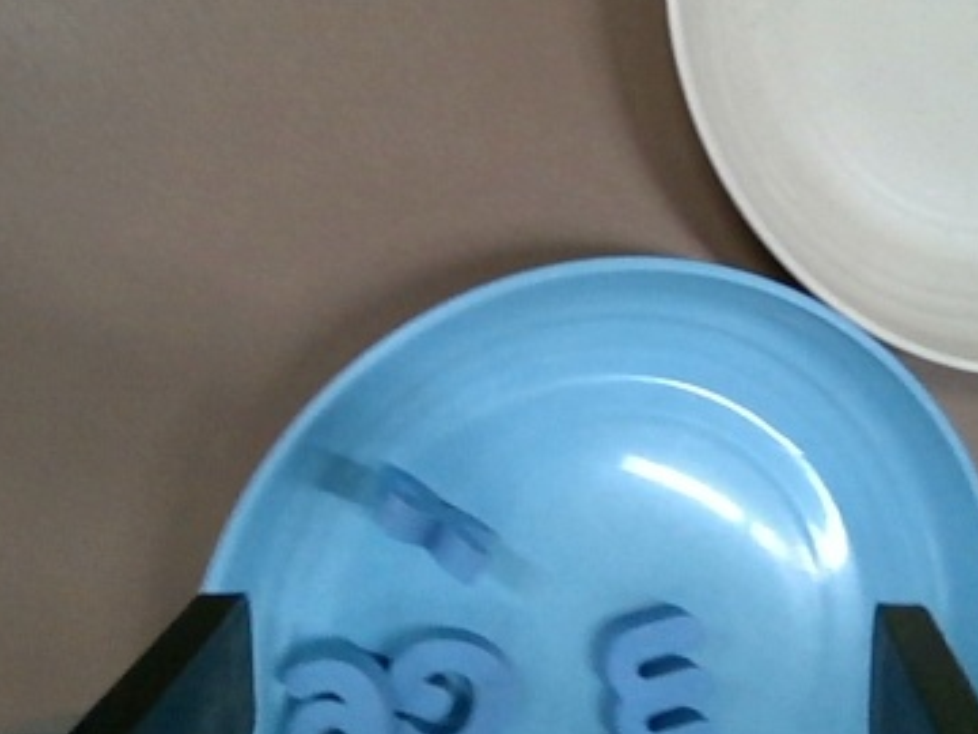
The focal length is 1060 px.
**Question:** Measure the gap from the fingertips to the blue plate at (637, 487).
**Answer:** approximately 10.2 centimetres

